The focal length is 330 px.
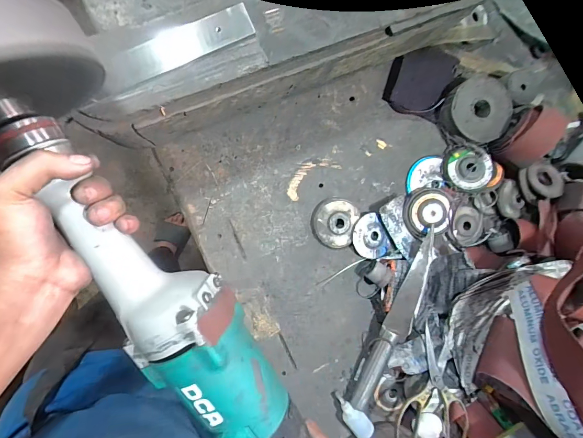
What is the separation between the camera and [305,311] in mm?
549

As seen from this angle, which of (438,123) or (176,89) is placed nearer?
(176,89)

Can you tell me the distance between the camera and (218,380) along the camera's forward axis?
28.0cm

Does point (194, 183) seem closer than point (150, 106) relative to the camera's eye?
No

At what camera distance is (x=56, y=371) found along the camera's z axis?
41.5 cm

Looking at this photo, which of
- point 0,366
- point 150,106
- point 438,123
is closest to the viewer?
point 0,366

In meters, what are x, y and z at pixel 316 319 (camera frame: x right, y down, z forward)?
(0.041, 0.167, 0.551)

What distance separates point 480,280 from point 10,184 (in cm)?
57.0

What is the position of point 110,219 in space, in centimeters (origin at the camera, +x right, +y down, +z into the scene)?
(-15.0, 0.1, 27.4)

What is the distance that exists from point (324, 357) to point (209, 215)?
11.93 inches

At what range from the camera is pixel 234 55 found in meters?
0.368

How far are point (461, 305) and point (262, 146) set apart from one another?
40.3cm

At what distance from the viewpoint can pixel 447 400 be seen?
52.8cm

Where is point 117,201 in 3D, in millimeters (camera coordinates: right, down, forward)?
(-151, -15, 286)

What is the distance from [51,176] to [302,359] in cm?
44.9

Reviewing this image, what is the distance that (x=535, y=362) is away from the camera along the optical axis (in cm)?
45.7

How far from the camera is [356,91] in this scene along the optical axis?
545mm

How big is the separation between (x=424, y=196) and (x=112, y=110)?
46.9 cm

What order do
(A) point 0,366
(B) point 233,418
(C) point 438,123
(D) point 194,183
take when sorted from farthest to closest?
(C) point 438,123 > (D) point 194,183 > (B) point 233,418 > (A) point 0,366

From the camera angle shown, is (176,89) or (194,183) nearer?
(176,89)

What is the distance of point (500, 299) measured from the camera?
53.8 centimetres

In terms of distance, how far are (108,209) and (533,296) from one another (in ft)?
1.845

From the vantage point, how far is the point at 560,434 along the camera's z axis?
422 millimetres
